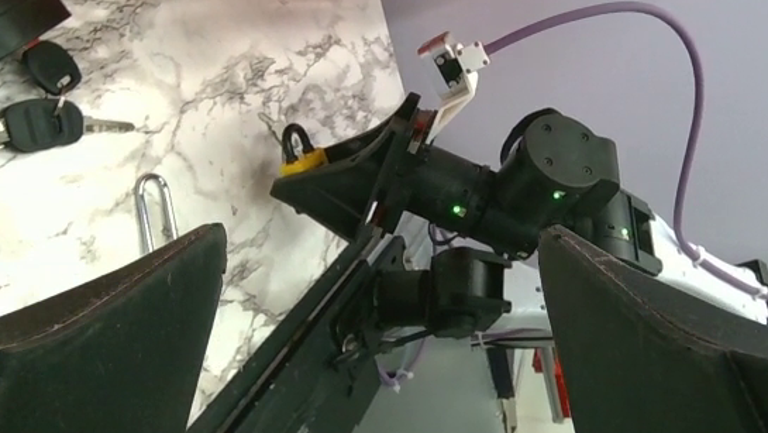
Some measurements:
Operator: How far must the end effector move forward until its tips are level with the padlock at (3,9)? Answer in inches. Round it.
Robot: 6 inches
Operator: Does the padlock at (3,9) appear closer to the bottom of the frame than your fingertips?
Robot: no
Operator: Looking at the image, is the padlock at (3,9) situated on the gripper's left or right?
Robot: left
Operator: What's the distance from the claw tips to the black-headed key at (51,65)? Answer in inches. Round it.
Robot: 9 inches
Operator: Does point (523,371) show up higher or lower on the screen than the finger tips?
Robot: lower
